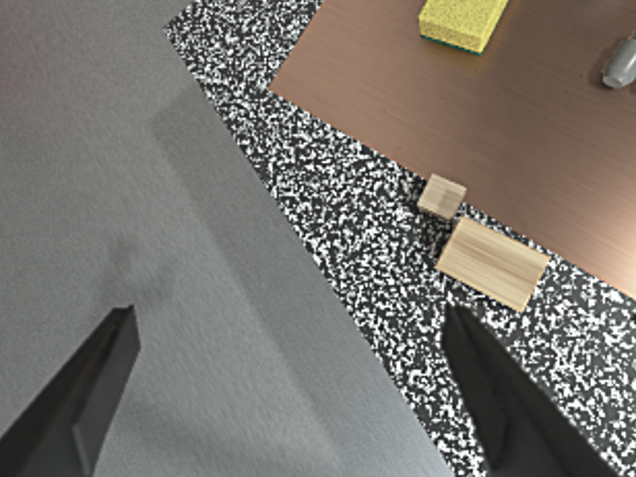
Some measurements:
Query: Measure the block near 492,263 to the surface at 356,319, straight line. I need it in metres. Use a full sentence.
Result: The block near 492,263 and the surface at 356,319 are 0.13 metres apart.
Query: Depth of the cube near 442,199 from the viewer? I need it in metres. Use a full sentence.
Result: The camera is separated from the cube near 442,199 by 0.38 metres.
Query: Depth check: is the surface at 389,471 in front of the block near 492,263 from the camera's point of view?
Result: No
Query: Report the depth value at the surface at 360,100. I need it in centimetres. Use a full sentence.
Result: Relative to the camera, the surface at 360,100 sits at a depth of 44 centimetres.
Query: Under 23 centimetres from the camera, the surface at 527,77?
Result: No
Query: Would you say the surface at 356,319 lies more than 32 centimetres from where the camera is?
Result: Yes
